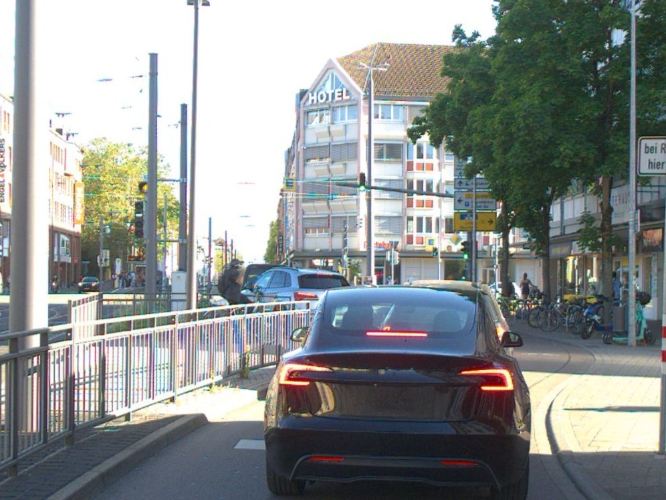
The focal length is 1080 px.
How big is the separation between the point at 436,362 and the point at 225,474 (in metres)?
2.39

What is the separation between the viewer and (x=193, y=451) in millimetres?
9334

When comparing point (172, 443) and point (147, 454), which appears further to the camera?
point (172, 443)

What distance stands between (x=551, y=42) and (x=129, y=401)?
20.2m

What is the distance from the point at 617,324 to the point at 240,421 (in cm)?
1721

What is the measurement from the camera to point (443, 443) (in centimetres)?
677

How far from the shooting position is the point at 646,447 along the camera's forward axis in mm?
9824

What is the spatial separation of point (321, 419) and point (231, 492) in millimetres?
1147

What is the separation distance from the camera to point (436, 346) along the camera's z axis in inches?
270

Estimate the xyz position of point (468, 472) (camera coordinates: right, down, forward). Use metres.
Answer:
(0.85, 1.33, 6.78)

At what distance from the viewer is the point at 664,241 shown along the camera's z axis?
126ft

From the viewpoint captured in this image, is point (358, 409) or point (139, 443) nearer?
point (358, 409)

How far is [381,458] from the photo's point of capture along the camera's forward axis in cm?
683

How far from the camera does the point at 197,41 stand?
12943 mm

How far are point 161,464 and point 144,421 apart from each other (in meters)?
1.69

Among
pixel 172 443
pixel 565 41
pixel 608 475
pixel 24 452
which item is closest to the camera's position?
pixel 24 452

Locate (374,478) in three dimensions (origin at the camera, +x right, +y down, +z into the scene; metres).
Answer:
(0.26, 1.38, 6.85)

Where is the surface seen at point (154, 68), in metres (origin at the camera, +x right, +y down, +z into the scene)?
(-4.29, -4.16, 26.07)

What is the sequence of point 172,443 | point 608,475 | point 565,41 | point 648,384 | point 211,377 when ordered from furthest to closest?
point 565,41 > point 648,384 > point 211,377 > point 172,443 > point 608,475

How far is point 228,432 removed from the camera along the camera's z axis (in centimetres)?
1040

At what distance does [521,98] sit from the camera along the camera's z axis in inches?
1191

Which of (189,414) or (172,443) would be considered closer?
(172,443)

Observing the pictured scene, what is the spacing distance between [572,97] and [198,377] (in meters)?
19.9
